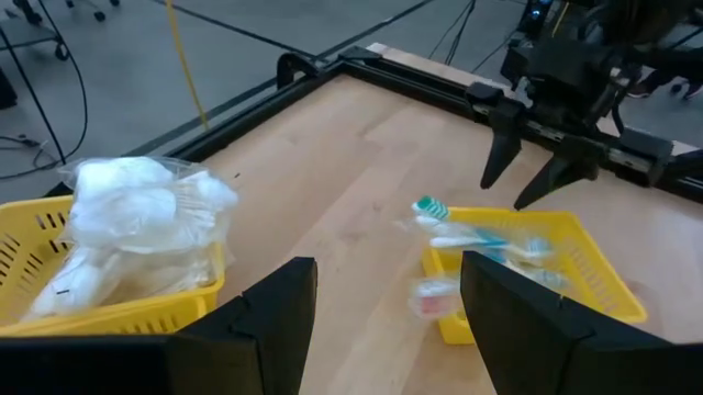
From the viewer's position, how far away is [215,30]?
2.823 metres

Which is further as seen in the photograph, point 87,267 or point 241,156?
point 241,156

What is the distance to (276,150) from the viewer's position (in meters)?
0.437

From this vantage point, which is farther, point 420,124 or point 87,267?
point 420,124

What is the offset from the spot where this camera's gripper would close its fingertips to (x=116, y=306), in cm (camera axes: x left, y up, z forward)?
(15.3, -4.5, 10.2)

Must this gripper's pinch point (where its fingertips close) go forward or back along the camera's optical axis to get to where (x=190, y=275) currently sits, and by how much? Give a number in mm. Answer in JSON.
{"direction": "forward", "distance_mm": 130}

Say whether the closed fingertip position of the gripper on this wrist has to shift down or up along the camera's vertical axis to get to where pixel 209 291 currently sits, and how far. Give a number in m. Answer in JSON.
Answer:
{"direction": "down", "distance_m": 0.039}

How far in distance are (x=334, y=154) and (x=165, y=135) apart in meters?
1.627

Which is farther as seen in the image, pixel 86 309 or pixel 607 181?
pixel 607 181

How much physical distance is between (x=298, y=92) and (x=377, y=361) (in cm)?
39.6

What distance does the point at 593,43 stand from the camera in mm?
266

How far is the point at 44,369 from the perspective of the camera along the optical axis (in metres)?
0.037

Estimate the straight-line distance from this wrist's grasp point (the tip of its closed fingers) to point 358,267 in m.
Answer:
0.220

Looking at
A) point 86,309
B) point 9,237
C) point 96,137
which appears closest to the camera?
point 86,309

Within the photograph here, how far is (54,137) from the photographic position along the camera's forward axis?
63.74 inches

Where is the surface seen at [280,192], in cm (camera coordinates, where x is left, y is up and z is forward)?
(8.0, 0.9, 38.4)

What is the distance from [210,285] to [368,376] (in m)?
0.129

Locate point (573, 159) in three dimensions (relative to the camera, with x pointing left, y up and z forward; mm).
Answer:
(-188, 35, 302)

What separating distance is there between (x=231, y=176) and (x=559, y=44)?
33.5 centimetres

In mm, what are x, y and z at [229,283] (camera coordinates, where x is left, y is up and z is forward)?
(105, -69, 297)

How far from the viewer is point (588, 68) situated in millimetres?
268

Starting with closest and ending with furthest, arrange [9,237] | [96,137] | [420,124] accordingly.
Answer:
[9,237] < [420,124] < [96,137]

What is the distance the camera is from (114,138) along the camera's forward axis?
5.666 feet

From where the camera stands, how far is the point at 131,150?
65.86 inches

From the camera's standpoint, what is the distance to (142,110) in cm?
192.5

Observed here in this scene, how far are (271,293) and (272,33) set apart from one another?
324.6 centimetres

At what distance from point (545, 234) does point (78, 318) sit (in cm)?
36.6
